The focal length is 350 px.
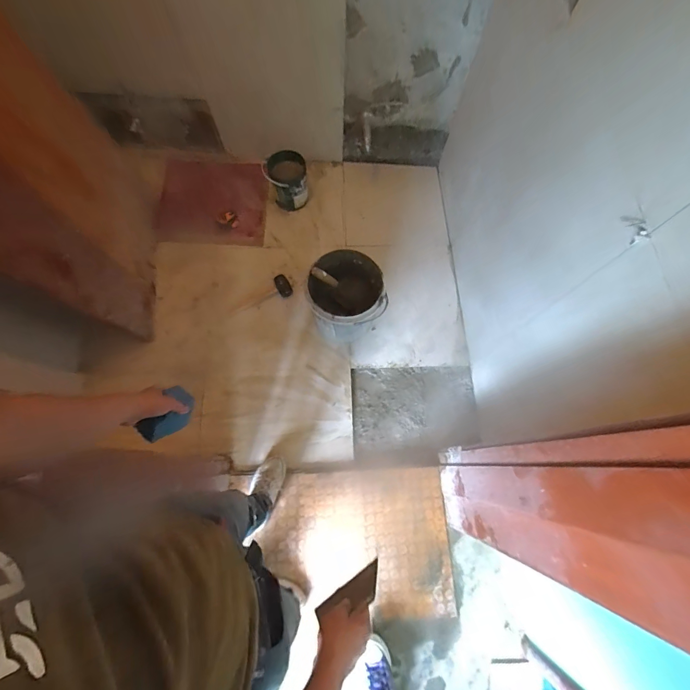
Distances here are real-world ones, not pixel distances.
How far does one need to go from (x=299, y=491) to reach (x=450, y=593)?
1.983 ft

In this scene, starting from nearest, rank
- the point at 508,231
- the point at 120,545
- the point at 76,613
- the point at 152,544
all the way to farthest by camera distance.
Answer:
the point at 76,613
the point at 120,545
the point at 152,544
the point at 508,231

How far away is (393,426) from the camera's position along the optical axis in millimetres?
1432

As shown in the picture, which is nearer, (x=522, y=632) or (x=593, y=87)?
(x=593, y=87)

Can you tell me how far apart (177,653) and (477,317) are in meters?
1.464

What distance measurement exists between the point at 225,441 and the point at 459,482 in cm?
86.4

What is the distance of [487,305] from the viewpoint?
146.5cm

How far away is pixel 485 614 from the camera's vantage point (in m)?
1.146

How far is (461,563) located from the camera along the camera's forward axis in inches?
46.92

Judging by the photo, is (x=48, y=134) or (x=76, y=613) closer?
(x=76, y=613)

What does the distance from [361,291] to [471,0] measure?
1.044m

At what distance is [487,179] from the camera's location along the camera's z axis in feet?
4.694

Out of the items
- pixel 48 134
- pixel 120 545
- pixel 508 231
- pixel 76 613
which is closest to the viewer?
pixel 76 613

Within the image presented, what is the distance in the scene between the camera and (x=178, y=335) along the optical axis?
4.756ft

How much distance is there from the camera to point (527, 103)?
116.6 cm

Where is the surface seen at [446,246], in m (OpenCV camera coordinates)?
(0.475, -0.461, 1.635)

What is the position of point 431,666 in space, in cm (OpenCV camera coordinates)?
(27.3, 101.2, 109.6)

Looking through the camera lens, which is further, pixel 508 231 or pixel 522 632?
pixel 508 231

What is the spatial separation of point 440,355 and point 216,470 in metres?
0.975

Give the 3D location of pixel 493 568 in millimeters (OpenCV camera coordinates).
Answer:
(500, 750, 1171)

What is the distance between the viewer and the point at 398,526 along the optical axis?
1.230 metres

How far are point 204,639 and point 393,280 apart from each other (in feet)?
4.766

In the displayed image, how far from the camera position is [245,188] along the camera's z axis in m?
1.725
